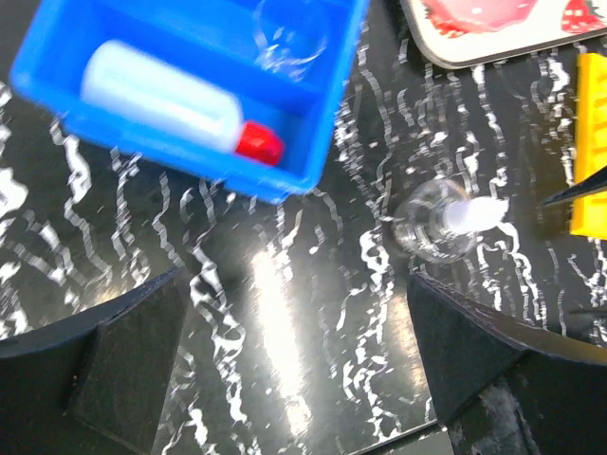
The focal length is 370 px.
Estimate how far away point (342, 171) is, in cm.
36.7
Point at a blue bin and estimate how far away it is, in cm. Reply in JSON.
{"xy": [174, 37], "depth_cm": 27.5}
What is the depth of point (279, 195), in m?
0.32
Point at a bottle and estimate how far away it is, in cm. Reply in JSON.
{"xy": [127, 82], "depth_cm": 26.2}
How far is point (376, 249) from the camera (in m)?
0.37
